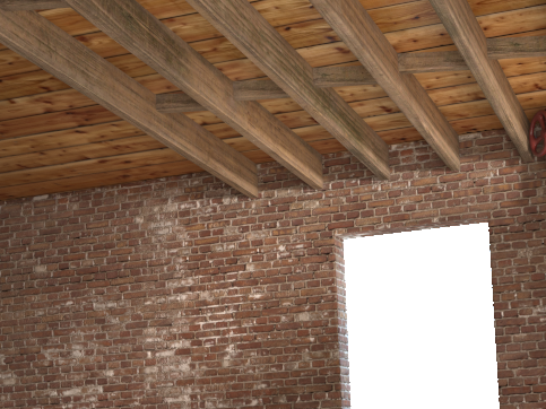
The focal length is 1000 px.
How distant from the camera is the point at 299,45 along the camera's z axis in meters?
6.52

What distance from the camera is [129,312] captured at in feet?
29.2

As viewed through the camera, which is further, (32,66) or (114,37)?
(32,66)

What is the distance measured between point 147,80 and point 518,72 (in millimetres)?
2503

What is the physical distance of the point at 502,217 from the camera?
25.3 feet

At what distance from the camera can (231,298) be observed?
8.53 meters

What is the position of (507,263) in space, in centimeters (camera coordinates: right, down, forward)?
(180, 44, 761)

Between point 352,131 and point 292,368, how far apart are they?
81.1 inches

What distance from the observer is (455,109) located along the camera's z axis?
747 centimetres

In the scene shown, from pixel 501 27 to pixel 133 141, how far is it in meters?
3.22

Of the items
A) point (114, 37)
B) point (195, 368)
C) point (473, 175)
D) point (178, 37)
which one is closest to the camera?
point (114, 37)

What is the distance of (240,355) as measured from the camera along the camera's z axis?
839 centimetres

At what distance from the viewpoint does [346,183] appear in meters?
8.31

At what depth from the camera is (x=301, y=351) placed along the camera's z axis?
8167 millimetres

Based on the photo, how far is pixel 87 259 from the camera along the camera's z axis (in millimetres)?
9210

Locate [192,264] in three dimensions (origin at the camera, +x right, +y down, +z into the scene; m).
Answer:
(-0.68, 0.53, 8.75)

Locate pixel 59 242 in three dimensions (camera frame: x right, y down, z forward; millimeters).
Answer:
(-1895, 362, 9358)

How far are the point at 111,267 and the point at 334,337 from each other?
2205mm

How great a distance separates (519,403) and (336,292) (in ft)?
5.81

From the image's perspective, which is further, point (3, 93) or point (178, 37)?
point (3, 93)

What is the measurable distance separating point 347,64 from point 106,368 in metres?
3.71

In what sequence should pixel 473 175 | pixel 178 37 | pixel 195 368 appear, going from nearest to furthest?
pixel 178 37, pixel 473 175, pixel 195 368

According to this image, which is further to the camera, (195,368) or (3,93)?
(195,368)
